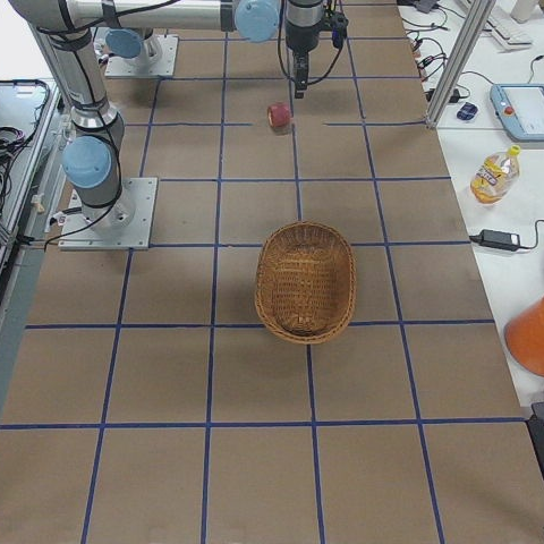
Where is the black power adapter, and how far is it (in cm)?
(509, 241), 125.5 cm
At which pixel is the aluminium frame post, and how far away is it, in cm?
(472, 23), 110.4 cm
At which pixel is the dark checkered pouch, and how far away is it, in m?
(467, 111), 1.522 m
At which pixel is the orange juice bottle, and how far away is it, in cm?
(496, 172), 124.4 cm
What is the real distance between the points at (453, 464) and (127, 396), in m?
0.74
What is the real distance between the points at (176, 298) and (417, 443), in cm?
66.8
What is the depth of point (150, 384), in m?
0.99
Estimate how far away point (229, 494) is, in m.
0.88
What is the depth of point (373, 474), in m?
0.89
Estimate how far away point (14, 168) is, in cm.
218.9
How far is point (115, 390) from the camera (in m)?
0.98
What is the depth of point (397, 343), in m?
1.03
